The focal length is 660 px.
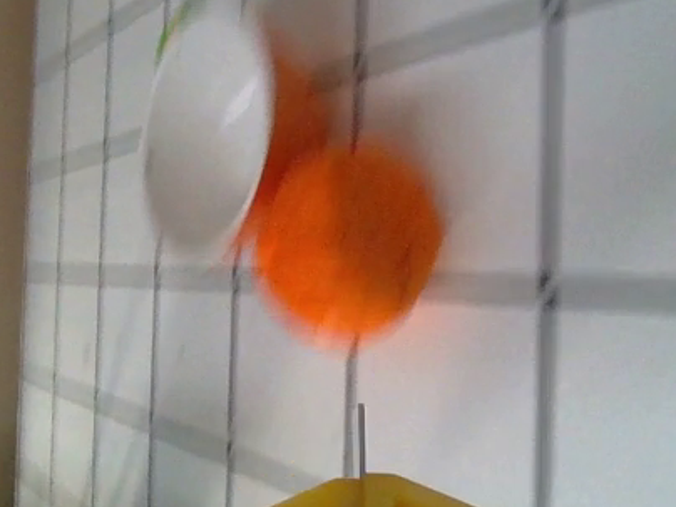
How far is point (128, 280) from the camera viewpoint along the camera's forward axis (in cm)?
48.6

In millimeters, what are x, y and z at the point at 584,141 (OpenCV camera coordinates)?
(82, -37, 217)

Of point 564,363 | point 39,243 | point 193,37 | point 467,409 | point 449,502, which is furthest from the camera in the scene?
point 39,243

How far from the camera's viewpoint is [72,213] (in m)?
0.581

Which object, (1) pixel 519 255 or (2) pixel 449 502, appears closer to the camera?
(2) pixel 449 502

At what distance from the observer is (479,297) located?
24.6 cm

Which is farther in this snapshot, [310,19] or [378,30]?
[310,19]

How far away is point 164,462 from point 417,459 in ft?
0.744

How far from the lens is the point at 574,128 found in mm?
221

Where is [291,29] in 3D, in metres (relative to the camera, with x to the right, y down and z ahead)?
(-0.024, -0.116, 0.346)

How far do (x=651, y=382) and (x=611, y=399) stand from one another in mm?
14

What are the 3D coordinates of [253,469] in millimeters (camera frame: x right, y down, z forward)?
(-45, 116, 353)

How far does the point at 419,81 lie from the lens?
0.904 ft

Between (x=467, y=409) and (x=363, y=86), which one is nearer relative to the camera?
(x=467, y=409)

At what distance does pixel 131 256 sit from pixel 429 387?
0.970 ft

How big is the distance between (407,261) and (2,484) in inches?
26.99

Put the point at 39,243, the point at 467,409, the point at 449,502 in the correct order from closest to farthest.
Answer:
the point at 449,502 < the point at 467,409 < the point at 39,243

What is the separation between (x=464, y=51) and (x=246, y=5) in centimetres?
17.1

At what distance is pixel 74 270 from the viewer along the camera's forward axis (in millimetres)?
572

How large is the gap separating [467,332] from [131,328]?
30.6 centimetres

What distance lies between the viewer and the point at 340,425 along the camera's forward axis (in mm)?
302

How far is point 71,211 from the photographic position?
0.585 m

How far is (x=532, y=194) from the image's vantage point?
231 mm
